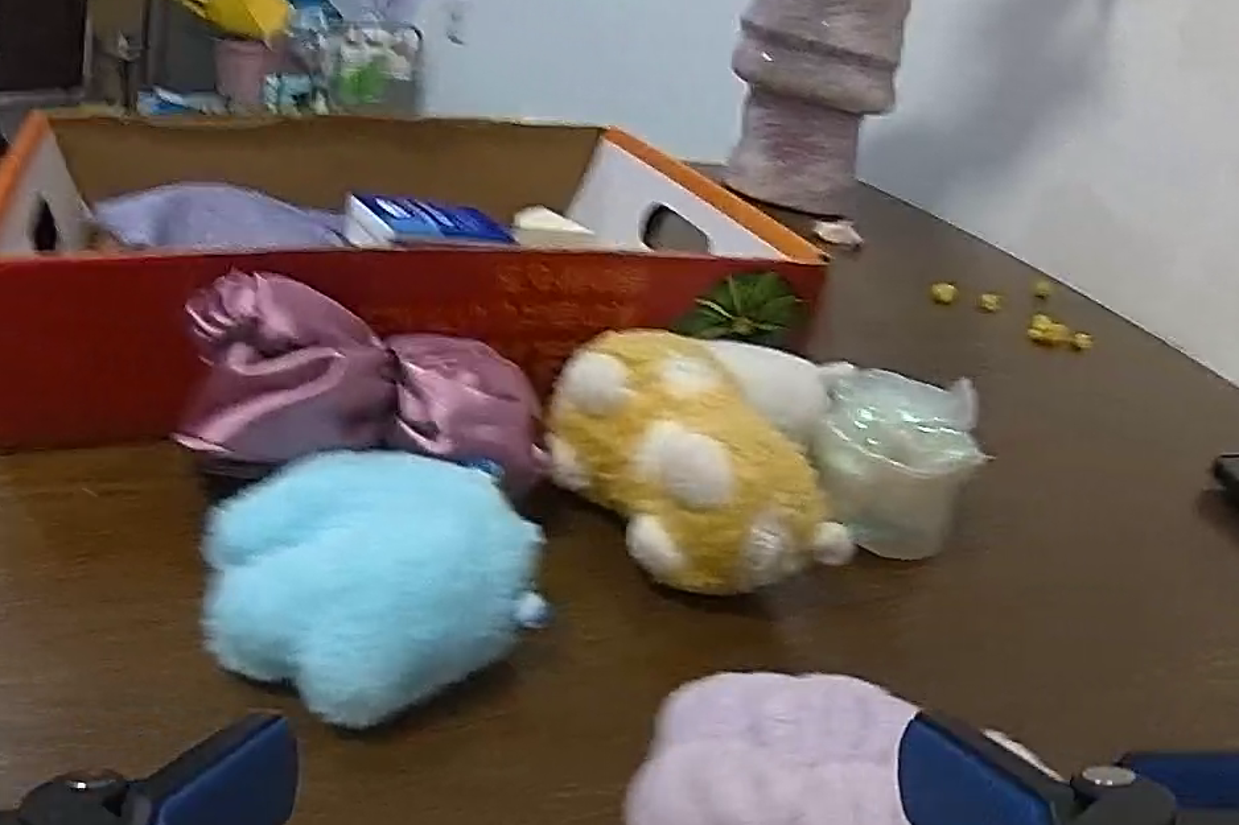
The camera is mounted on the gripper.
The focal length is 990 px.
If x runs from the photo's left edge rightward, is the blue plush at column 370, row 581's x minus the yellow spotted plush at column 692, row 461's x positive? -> No.
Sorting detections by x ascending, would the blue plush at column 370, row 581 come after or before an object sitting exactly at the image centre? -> Before.
